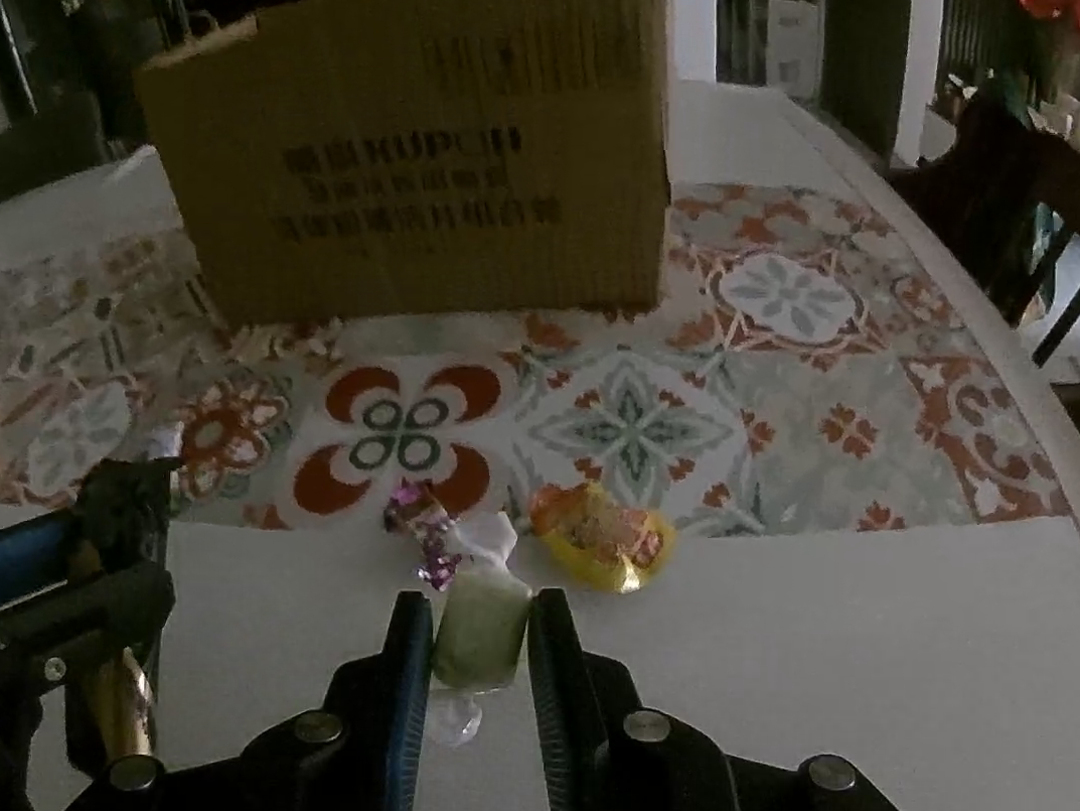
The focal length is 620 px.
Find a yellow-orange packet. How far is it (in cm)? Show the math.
Position in the image: (605, 539)
Endpoints: (530, 505), (659, 568)
Size in the image = sqrt((659 - 530)^2 + (568 - 505)^2) = 144 px
True size: about 4.5 cm
Depth = focal length * true size / size in the image = 620 * 4.5 / 144 = 19.4 cm
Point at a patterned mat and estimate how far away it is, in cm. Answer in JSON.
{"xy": [631, 422], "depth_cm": 23.5}
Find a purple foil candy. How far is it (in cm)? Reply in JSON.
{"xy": [424, 533], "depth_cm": 20.8}
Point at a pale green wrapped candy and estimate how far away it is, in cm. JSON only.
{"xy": [481, 634], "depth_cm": 11.0}
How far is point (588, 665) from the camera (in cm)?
9.2
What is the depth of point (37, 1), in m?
1.127
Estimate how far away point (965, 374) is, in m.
0.230
